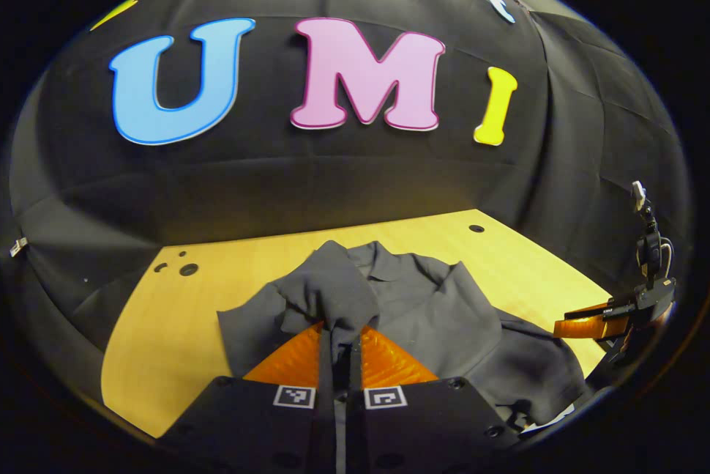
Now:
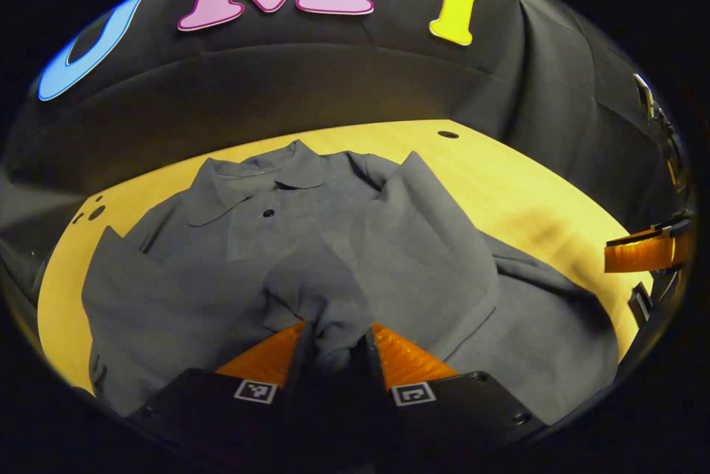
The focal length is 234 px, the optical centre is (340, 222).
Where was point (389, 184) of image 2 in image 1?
[446, 282]
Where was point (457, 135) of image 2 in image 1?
[483, 228]
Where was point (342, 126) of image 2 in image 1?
[398, 220]
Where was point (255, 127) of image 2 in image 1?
[336, 217]
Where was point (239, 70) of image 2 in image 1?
[333, 173]
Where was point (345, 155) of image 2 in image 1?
[412, 256]
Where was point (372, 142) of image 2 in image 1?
[421, 238]
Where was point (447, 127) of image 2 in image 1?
[476, 219]
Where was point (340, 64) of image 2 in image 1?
[406, 173]
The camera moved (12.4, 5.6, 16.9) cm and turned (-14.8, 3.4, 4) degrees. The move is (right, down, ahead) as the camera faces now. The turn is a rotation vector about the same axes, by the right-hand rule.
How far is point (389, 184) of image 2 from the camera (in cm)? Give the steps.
Same point in image 1: (446, 282)
Lens distortion: too large to triangulate
Estimated depth: about 25.6 cm
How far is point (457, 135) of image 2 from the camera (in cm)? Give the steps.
Same point in image 1: (483, 228)
Lens distortion: too large to triangulate
Estimated depth: about 46.8 cm
